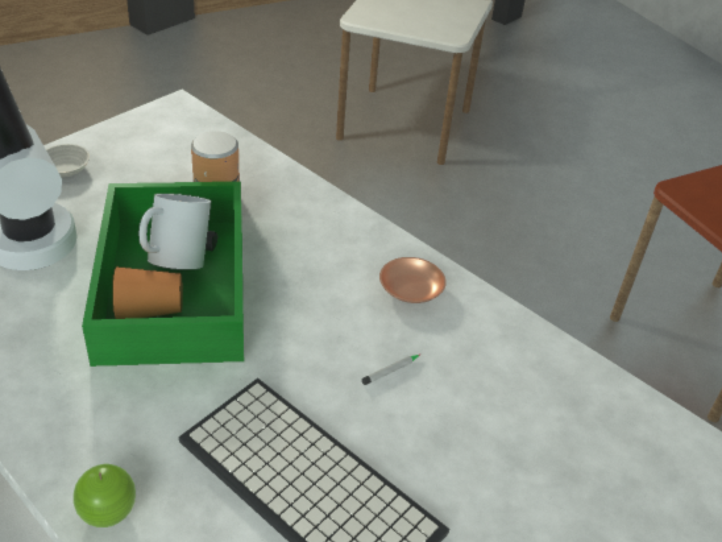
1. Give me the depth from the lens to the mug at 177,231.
114.8 centimeters
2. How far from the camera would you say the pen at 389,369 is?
109.7 centimeters
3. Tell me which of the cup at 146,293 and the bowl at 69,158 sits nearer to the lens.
the cup
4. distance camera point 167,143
146.5 centimeters
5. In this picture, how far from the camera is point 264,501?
93.0 centimeters
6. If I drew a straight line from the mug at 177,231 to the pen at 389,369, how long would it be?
34.8 centimeters
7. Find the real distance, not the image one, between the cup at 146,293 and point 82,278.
15.9 centimeters
